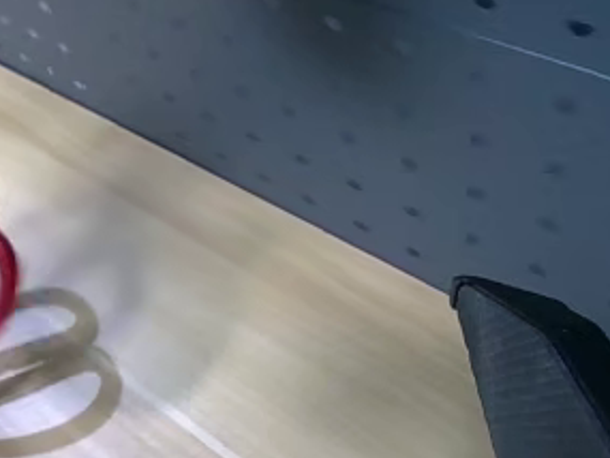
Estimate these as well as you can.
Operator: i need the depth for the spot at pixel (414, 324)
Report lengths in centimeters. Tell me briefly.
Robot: Looks like 31.7 cm.
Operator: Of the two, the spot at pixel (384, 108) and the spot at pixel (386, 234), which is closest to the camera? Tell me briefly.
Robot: The spot at pixel (384, 108) is nearer.
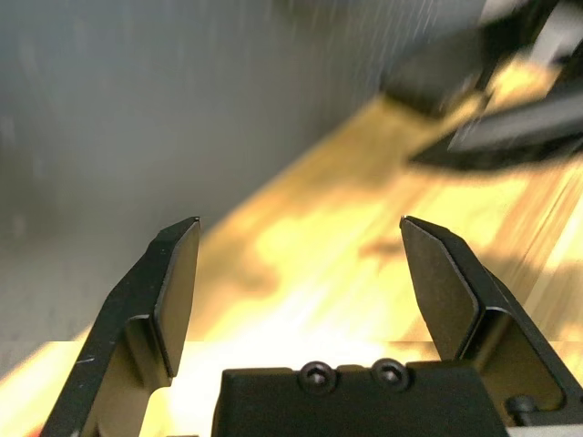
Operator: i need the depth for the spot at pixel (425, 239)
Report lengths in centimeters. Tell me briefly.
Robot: Looks like 11.2 cm.
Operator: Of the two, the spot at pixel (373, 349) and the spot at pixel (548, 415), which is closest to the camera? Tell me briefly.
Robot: The spot at pixel (548, 415) is nearer.
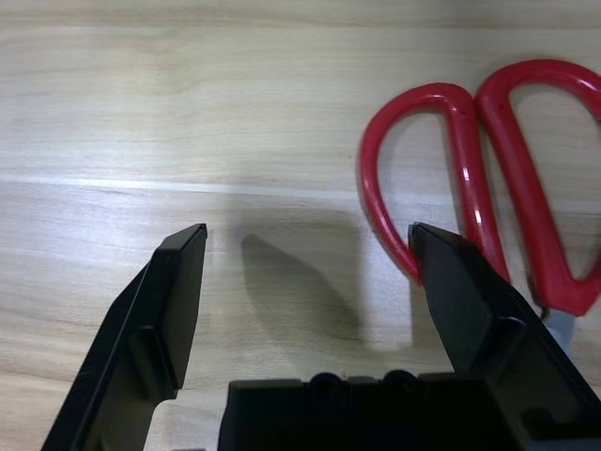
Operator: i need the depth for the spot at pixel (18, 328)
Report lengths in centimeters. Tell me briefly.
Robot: Looks like 15.7 cm.
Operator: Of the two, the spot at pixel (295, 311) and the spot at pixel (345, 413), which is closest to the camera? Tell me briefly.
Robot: The spot at pixel (345, 413) is nearer.
